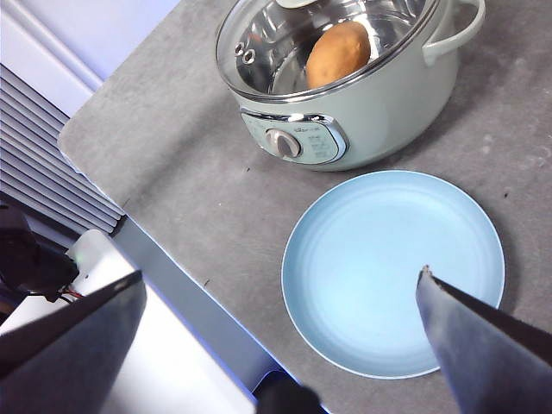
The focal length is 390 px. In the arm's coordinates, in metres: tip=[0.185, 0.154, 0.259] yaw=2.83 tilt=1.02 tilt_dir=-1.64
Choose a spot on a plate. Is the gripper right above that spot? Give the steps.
Plate: at (392, 272)
Going straight down, the gripper lands at: (388, 397)
Gap right in the image ≈ 0.021 m
Gap up in the image ≈ 0.104 m
Image right, in the arm's axes = (cos(yaw), sin(yaw)) = (cos(2.83), sin(2.83)) = (-0.952, 0.307)
Image up, in the arm's axes = (-sin(yaw), cos(yaw)) = (-0.307, -0.952)
Move = gap right × image right + gap up × image up = 0.021 × (-0.952, 0.307) + 0.104 × (-0.307, -0.952) = (-0.052, -0.093) m
Target = tip + move = (0.185, 0.154) + (-0.052, -0.093) = (0.133, 0.061) m
Distance to move = √((-0.052)² + (-0.093)²) = 0.107 m
Lined up (within 0.02 m)? 0.107 ≥ 0.02, so no
